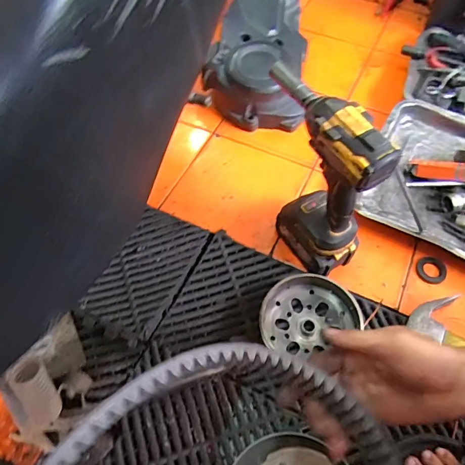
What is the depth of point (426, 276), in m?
0.61
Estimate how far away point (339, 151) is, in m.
0.51
